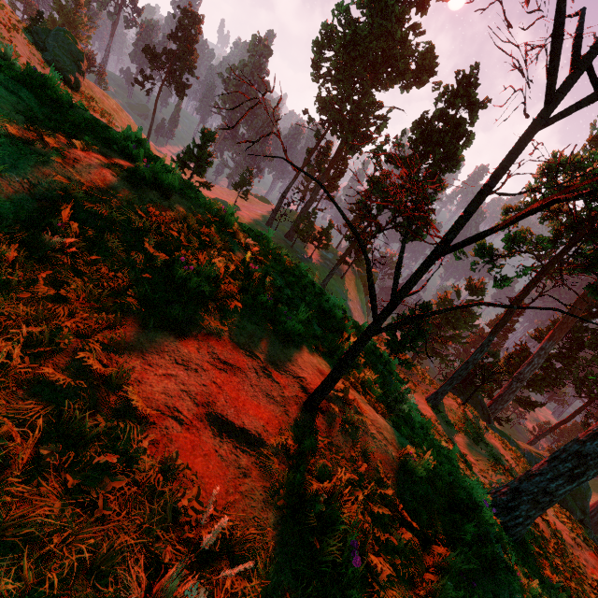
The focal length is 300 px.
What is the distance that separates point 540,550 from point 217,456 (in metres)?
14.0

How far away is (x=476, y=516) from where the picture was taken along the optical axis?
167 inches

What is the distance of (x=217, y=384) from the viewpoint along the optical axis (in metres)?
3.18

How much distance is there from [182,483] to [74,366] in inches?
49.4

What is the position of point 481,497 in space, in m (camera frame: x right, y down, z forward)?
(2.77, 3.01, 4.53)

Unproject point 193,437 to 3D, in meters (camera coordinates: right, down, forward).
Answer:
(-0.91, 1.20, 2.58)

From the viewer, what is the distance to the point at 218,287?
4203mm

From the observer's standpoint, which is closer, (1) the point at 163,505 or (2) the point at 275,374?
(1) the point at 163,505

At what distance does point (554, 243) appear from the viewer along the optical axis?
62.6ft

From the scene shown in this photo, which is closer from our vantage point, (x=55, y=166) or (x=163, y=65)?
(x=55, y=166)

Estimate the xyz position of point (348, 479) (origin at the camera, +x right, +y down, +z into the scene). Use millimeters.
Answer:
(552, 2034, 3363)

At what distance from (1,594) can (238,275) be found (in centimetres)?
383

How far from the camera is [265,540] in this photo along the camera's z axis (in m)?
2.32

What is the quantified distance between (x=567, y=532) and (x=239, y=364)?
19.2 m

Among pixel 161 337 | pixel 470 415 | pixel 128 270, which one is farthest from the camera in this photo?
pixel 470 415

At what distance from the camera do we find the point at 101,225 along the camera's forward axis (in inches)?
146

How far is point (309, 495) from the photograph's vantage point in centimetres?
261

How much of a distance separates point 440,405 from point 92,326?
2236 cm

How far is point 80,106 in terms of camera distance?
585 centimetres

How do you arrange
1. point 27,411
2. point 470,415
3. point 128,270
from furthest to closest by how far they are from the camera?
point 470,415, point 128,270, point 27,411

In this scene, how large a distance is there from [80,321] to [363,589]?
3.40 metres

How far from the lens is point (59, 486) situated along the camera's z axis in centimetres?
178

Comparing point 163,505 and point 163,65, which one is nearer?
point 163,505
